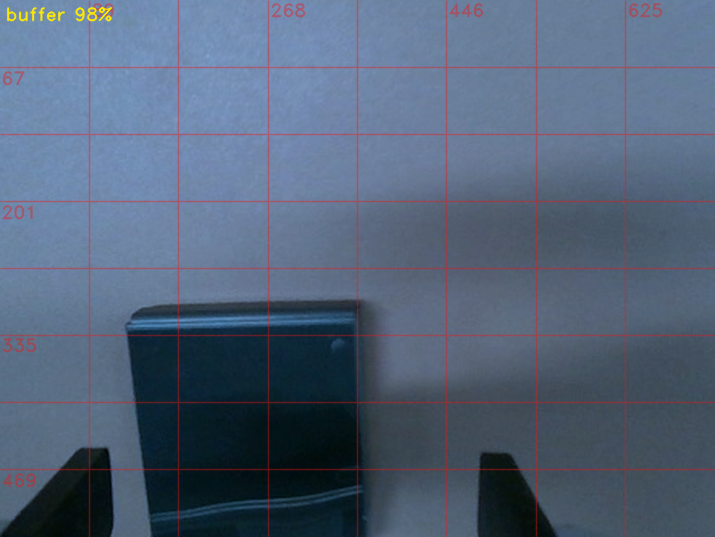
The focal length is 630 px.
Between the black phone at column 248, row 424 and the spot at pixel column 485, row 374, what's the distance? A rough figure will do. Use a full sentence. The 3D distance between the black phone at column 248, row 424 and the spot at pixel column 485, row 374 comes to 8 cm.
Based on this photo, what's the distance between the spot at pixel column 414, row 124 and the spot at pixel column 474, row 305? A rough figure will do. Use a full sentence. The vector from the spot at pixel column 414, row 124 to the spot at pixel column 474, row 305 has a length of 6 cm.
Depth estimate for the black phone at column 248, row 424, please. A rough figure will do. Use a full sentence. The camera is separated from the black phone at column 248, row 424 by 20 cm.
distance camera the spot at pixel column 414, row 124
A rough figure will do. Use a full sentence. Seen from the camera, the spot at pixel column 414, row 124 lies at a depth of 19 cm.
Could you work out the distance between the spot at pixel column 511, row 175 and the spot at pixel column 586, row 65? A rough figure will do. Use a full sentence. Taking depth into account, the spot at pixel column 511, row 175 and the spot at pixel column 586, row 65 are 4 cm apart.
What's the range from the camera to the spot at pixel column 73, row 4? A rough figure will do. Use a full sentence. The camera depth at the spot at pixel column 73, row 4 is 19 cm.
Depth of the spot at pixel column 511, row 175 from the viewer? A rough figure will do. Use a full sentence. As far as I can tell, the spot at pixel column 511, row 175 is 19 cm from the camera.
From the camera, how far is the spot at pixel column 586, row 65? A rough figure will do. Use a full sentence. The spot at pixel column 586, row 65 is at a depth of 19 cm.
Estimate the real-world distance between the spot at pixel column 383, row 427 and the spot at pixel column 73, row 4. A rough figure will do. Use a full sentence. As the crow flies, the spot at pixel column 383, row 427 to the spot at pixel column 73, row 4 is 17 cm.
